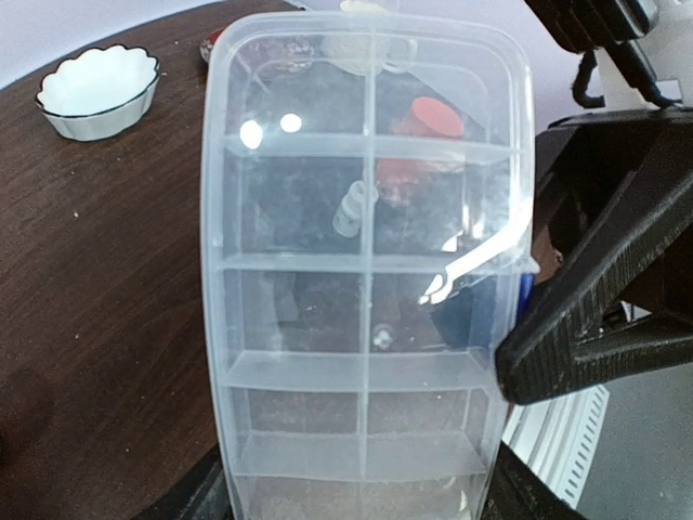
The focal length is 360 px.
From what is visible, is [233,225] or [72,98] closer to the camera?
[233,225]

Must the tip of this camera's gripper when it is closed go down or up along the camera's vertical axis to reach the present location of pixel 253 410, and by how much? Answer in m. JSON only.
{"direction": "up", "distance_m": 0.024}

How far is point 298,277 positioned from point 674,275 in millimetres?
103

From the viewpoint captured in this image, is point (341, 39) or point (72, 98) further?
point (72, 98)

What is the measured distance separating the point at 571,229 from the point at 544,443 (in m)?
0.28

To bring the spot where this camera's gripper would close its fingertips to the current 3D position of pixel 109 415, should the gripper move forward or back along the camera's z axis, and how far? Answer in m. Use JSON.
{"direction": "forward", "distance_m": 0.107}

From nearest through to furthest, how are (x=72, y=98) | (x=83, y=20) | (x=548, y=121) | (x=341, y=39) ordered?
(x=341, y=39) < (x=72, y=98) < (x=83, y=20) < (x=548, y=121)

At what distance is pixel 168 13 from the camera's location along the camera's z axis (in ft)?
1.48

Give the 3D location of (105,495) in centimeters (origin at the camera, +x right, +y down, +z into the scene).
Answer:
(-16.8, 15.1, 17.3)

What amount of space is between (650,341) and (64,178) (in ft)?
1.37

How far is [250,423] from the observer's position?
7.2 centimetres

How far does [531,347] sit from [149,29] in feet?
2.02

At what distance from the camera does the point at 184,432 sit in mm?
214

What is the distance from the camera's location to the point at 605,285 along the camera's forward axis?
6.1cm

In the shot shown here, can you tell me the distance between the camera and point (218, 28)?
0.45 metres

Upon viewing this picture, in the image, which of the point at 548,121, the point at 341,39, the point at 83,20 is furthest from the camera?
the point at 548,121

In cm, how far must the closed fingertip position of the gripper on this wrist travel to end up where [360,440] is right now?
2.6

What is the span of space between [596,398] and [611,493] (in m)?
0.12

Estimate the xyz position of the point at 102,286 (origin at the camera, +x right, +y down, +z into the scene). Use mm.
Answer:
(-199, 12, 239)

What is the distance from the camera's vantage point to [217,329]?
6.8 cm

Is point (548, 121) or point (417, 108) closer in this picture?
point (417, 108)

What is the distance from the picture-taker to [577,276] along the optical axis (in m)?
0.06

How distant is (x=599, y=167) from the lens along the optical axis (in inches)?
4.03

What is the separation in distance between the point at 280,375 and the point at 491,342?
4.3cm

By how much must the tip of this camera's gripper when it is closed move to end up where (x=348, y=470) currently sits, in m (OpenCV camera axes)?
(-0.003, -0.009, -0.021)

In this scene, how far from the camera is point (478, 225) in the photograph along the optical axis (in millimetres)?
68

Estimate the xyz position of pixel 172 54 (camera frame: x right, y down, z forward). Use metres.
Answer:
(-0.247, -0.291, 0.390)
